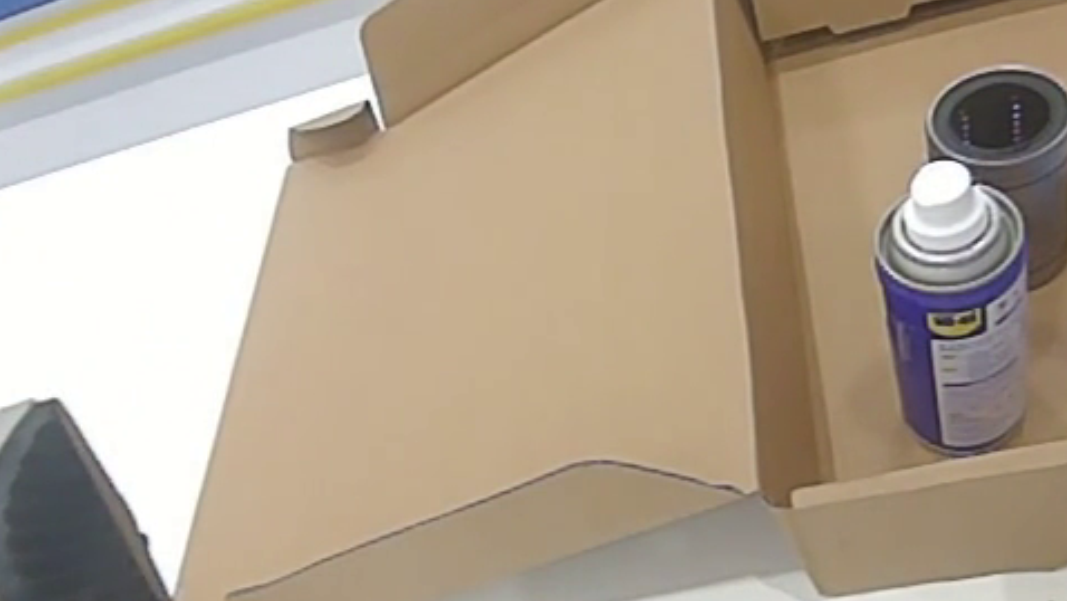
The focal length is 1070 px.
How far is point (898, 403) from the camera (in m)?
0.40
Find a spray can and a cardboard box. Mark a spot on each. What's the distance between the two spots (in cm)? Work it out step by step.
Spray can: at (956, 269), depth ≈ 30.9 cm
Cardboard box: at (570, 293), depth ≈ 41.9 cm
Offset across the image ≈ 11.8 cm
Depth offset = 41.9 - 30.9 = 11.0 cm
Straight-line distance = √(offset across the image² + depth offset²) = √(11.8² + 11.0²) = 16.1 cm
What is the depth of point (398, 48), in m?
0.56
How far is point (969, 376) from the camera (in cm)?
34.3
